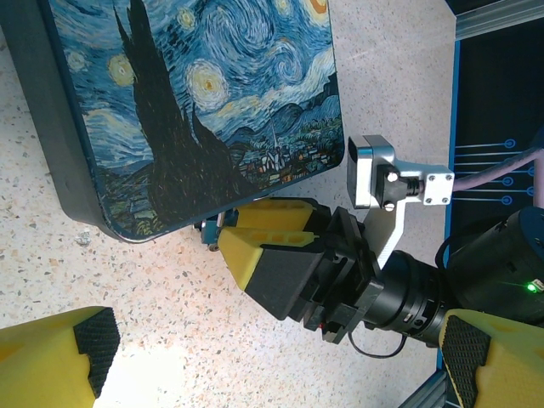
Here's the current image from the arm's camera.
[request] From the camera, how far is the spot at pixel [224, 277]?
[reply] 0.263 m
[request] Which object, the spot at pixel [224, 208] or the spot at pixel [410, 235], has more distance to the camera?
[reply] The spot at pixel [410, 235]
[request] Find the distance between the spot at pixel [82, 140] and the camera.
[reply] 0.120 m
[request] i need the depth for the spot at pixel [299, 19]
[reply] 0.199 m
[request] Between the spot at pixel [224, 208] and the spot at pixel [410, 235], what's the distance?
[reply] 0.437 m
